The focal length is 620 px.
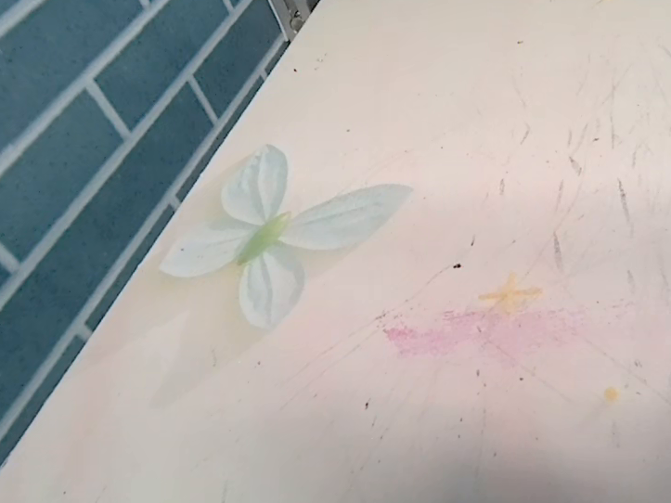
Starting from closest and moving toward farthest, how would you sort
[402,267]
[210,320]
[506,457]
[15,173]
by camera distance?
[506,457], [402,267], [210,320], [15,173]

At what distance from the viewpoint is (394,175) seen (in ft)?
0.989

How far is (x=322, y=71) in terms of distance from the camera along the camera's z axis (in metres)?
0.383

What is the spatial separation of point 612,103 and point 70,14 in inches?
11.05

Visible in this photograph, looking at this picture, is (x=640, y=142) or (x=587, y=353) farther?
(x=640, y=142)

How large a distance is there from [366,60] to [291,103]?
49 mm

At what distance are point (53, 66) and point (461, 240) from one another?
0.230m

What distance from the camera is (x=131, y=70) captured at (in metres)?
0.397

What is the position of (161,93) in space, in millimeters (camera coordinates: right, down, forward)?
(-99, -90, 415)

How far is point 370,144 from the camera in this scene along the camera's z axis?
32.4cm

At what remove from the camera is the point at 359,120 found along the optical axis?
1.113ft

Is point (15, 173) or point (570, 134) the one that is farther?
point (15, 173)

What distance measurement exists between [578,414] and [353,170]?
16.6 cm

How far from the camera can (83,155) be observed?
37.4cm

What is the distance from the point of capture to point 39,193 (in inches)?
14.00

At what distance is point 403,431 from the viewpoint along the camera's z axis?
21.4 cm

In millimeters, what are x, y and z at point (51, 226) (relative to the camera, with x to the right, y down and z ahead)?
(-135, -13, 361)

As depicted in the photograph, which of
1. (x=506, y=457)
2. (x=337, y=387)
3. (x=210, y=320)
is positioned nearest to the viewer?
(x=506, y=457)

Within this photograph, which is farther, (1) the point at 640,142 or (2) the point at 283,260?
(2) the point at 283,260

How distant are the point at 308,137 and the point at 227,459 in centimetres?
16.5

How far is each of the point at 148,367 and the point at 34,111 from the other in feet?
0.478

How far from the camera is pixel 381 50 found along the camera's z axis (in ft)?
1.235

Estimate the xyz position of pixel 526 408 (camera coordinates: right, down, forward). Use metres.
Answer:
(0.064, 0.049, 0.200)
